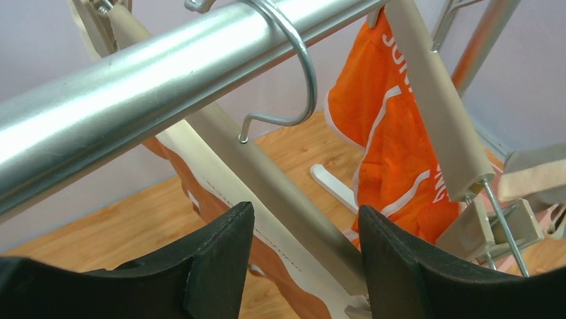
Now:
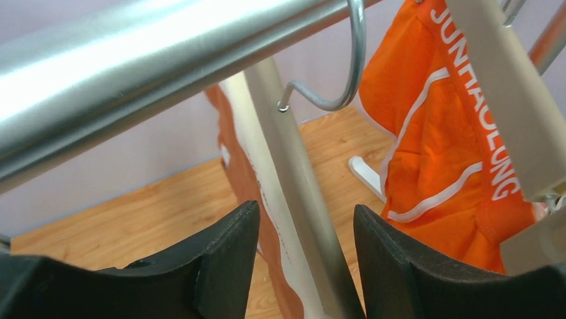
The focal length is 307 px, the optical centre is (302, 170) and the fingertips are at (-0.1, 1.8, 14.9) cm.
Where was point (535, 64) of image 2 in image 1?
[457, 85]
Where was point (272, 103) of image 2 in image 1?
[232, 137]
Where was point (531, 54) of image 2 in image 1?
[456, 73]
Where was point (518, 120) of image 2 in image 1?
[445, 136]
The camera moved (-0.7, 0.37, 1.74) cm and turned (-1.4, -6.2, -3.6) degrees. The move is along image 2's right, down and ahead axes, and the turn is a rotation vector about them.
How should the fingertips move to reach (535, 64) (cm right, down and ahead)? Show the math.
Same point in image 1: (457, 85)
Lens distortion: too large to triangulate
Depth by eye ≈ 25.5 cm
Right of the camera ≈ 19.7 cm
Down from the camera ≈ -8.9 cm
Offset = (right, down, depth) − fingertips = (19.7, -8.9, 25.5) − (-0.1, 1.8, 14.9) = (19.8, -10.7, 10.6) cm
Would closing now pinch that exact spot? no
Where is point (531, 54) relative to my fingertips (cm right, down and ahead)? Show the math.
Same point in image 1: (456, 73)
Lens distortion: small
Corrected for the turn = (456, 73) rotated by (1.4, 6.2, 3.6) degrees = (508, 70)
Shift in x = 508 − 531 = -23 px
Pixels from centre = 508 − 302 = 206 px
Depth = (focal length × move right − pixels from centre × move ahead) / shift = (307 × (-0.7) − 206 × 1.74) / (-23) = (-214.9 − 358.44) / (-23) = -573.34 / (-23) = 24.9 cm
Right of the camera ≈ 18.9 cm
Down from the camera ≈ -9.5 cm
Offset = (right, down, depth) − fingertips = (18.9, -9.5, 24.9) − (-0.1, 1.8, 14.9) = (19.0, -11.3, 10.0) cm
Would closing now pinch that exact spot? no
